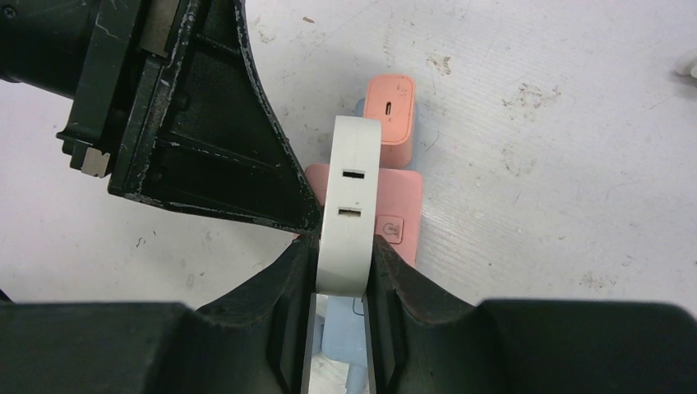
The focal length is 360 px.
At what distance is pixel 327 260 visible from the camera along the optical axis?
0.380 ft

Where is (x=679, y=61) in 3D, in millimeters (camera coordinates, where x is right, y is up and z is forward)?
(208, 84, 220)

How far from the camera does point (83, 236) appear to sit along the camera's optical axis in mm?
315

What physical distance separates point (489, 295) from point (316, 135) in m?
0.169

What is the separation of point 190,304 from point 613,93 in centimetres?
34.0

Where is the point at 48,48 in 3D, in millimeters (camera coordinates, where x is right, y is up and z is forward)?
(-100, 50, 118)

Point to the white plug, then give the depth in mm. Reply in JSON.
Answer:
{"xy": [352, 206], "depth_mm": 117}

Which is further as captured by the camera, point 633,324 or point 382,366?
point 382,366

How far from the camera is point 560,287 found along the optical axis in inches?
8.62

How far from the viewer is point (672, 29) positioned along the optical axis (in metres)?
0.238

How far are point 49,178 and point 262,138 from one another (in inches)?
12.68

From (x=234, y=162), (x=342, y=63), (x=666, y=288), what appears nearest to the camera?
(x=234, y=162)

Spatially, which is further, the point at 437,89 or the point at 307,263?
the point at 437,89

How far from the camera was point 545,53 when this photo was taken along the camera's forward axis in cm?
25.4

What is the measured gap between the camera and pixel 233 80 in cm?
13.1

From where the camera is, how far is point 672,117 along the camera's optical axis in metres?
0.225

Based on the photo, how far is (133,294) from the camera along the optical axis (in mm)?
290

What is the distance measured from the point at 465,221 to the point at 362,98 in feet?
0.387
